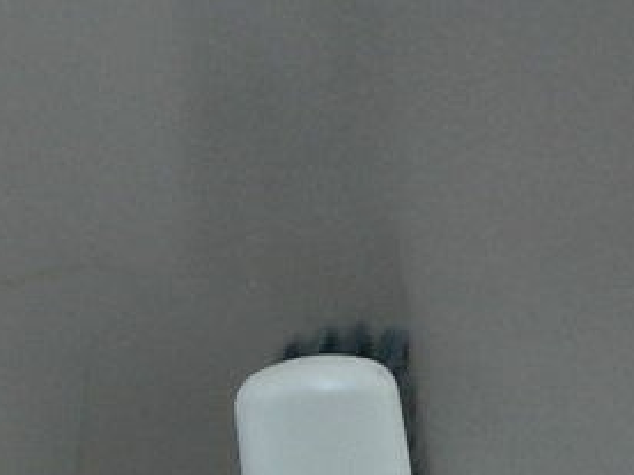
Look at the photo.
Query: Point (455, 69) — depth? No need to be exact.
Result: It's 289 mm away.
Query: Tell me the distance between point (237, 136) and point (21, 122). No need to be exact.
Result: Looks like 60 mm.
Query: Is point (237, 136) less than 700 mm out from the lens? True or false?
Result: True.
